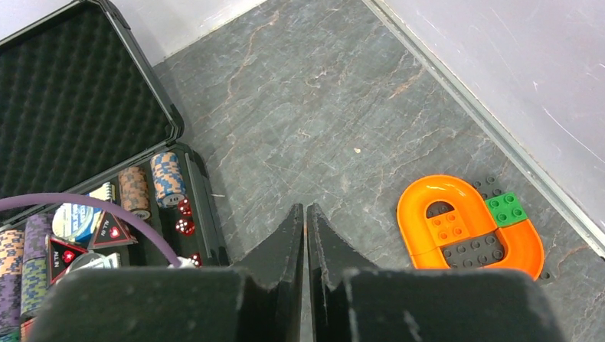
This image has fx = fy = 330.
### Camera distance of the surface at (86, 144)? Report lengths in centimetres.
49.2

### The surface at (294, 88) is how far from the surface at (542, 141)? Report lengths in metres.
0.342

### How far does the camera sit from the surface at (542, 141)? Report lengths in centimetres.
38.2

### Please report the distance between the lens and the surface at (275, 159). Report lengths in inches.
19.0

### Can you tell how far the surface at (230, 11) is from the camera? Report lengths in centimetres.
63.3

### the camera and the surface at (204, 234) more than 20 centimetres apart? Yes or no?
Yes.

